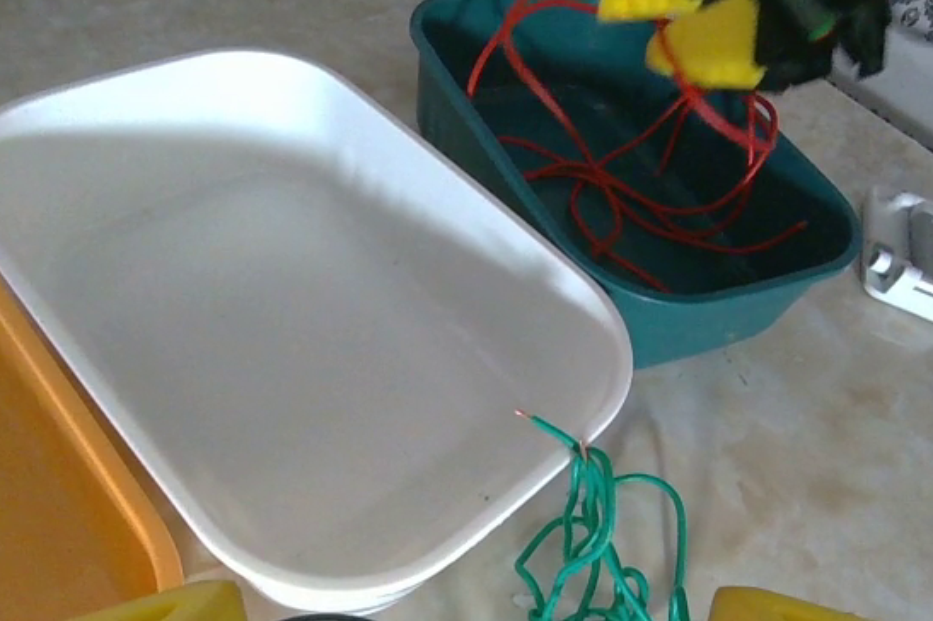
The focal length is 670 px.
**Question:** Toward the orange tray @ (23, 505), does the teal tray @ (705, 318) need to move up or down in the image?
**Answer:** down

**Question:** To get the white tray @ (278, 266) to the horizontal middle of the wrist-camera image, which way does it need to be moved sideways?
**Answer:** right

**Question:** Should the white tray @ (278, 266) go down or up in the frame in order to reach the orange tray @ (23, 505)?
**Answer:** down

**Question:** In this photo, with respect to the orange tray @ (23, 505), does the teal tray @ (705, 318) appear left or right?
**Answer:** right

**Question:** Along the gripper's pointing axis, does a displacement of 50 centimeters leave the fingertips short of the plane level with the teal tray @ (705, 318)?
**Answer:** no

